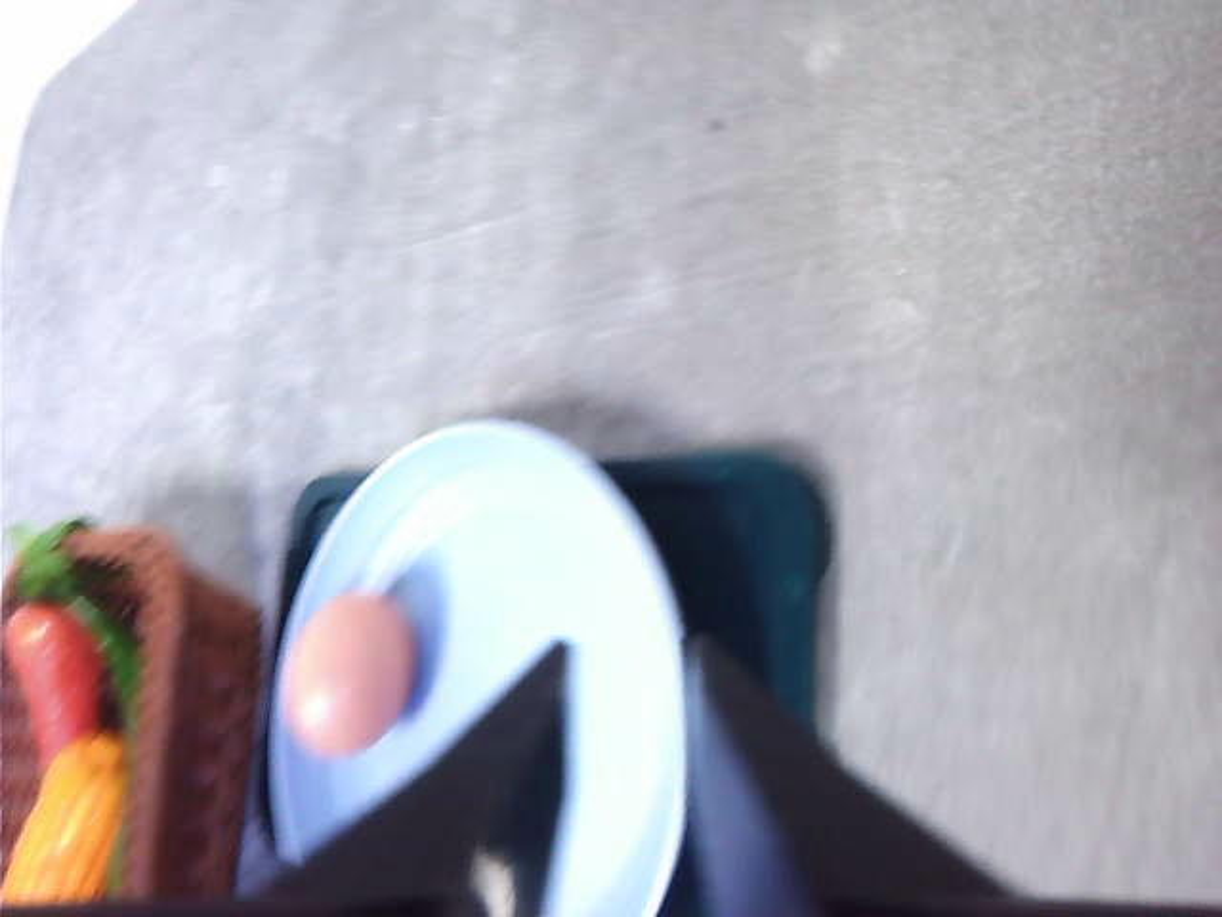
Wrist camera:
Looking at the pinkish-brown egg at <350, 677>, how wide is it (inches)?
1.8
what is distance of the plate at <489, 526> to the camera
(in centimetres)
31.8
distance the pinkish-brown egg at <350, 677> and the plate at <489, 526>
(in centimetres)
7.4
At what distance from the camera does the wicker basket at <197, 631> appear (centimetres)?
37.4
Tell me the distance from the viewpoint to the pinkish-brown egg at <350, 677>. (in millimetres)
314
